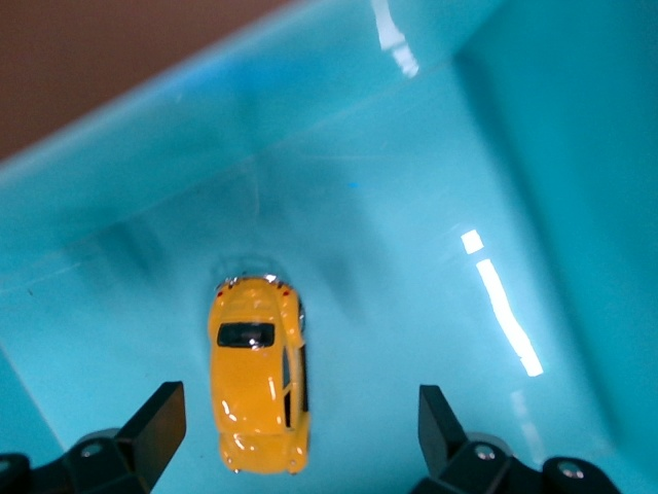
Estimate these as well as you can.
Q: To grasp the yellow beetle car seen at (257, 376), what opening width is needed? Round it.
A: 5 centimeters
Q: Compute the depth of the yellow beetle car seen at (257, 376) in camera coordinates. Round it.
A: 18 centimeters
